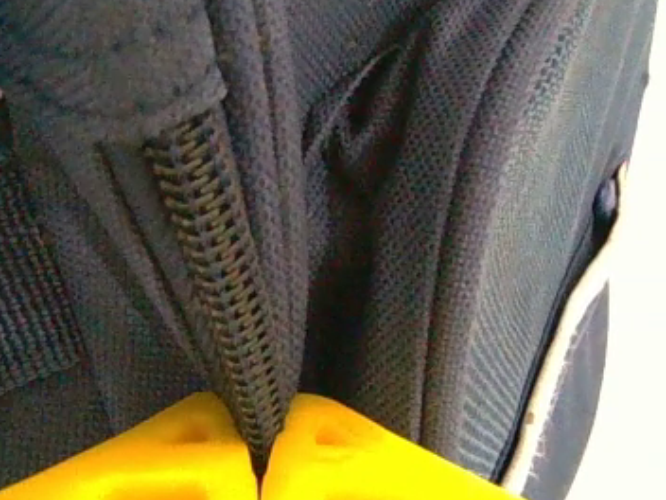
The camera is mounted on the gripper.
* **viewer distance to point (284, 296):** 7.7 centimeters
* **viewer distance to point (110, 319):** 8.0 centimeters
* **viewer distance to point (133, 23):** 5.8 centimeters
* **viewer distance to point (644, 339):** 58.0 centimeters
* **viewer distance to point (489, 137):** 9.5 centimeters
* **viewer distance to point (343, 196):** 9.7 centimeters
